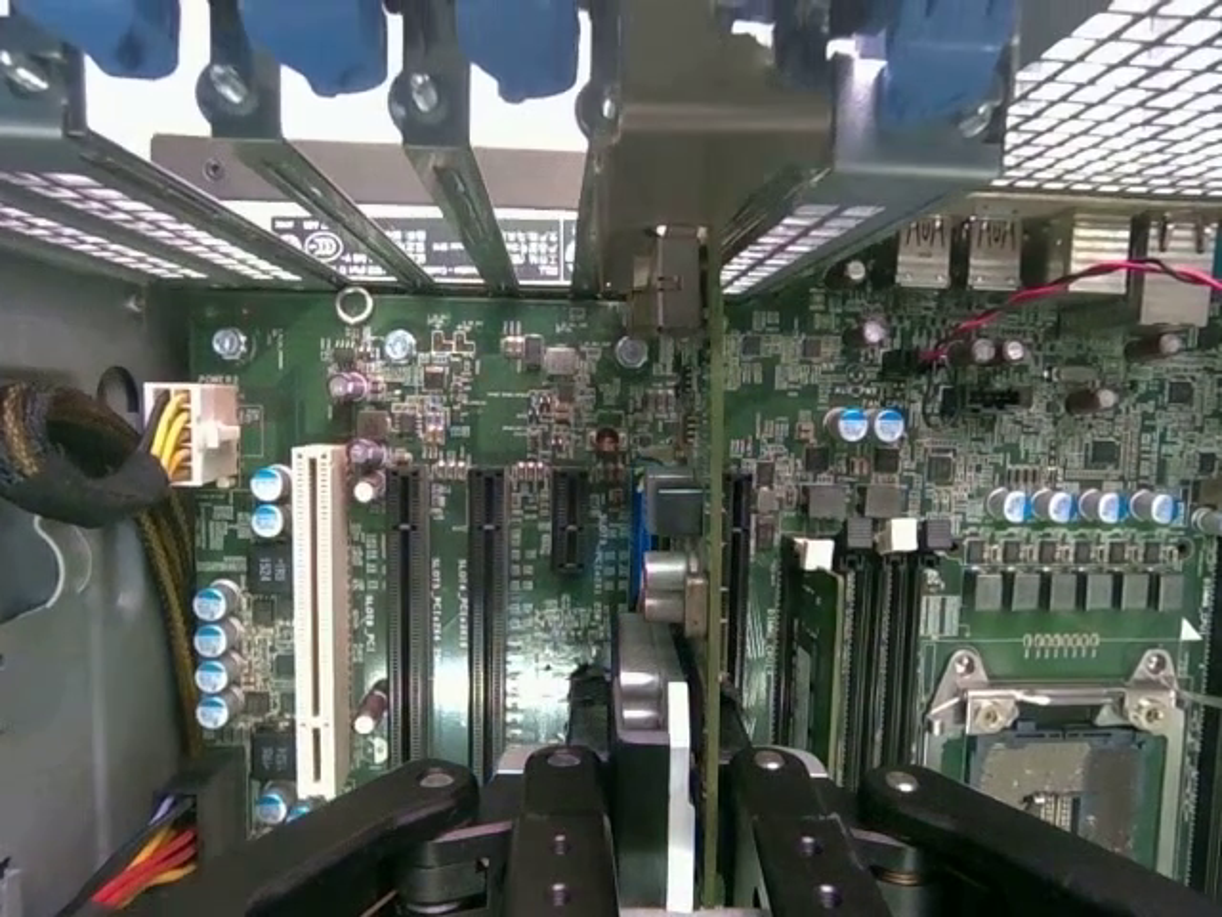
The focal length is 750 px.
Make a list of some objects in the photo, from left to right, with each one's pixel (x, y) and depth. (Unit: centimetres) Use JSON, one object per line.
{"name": "black cable bundle", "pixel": [65, 455], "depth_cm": 13.3}
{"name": "green motherboard", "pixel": [978, 575], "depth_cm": 19.6}
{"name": "red and black wire", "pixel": [1154, 266], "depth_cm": 13.9}

